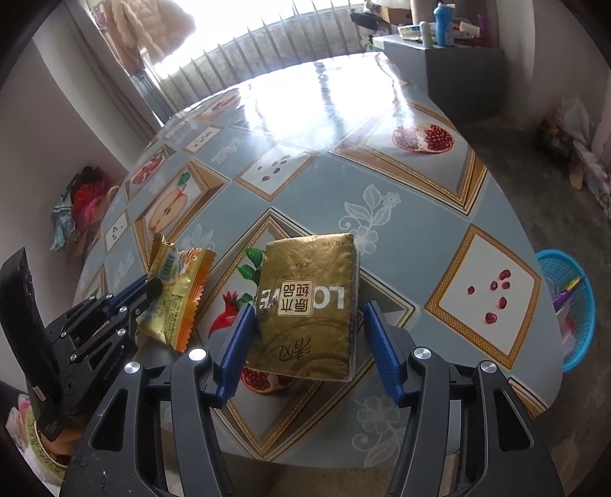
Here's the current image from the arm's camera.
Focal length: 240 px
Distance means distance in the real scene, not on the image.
spatial distance point (x=291, y=424) to point (x=305, y=270) - 9 cm
wrapper position in the image - (x=180, y=291)
gold tissue pack position in the image - (x=306, y=306)
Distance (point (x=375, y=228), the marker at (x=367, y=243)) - No marker visible
point (x=356, y=111) camera range - 23 cm
